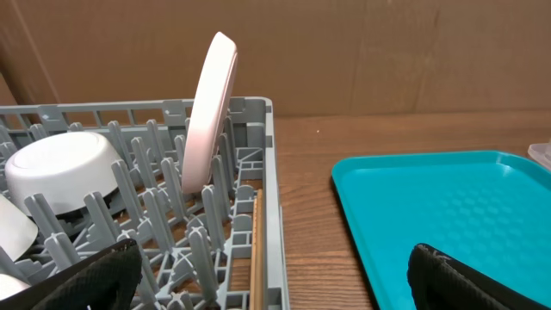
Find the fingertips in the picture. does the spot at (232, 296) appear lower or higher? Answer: lower
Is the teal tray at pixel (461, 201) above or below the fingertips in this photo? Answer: above
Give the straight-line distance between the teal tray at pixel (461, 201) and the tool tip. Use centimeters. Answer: 35.4 cm
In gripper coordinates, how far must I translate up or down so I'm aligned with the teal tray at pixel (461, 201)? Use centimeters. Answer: down: 13.7 cm
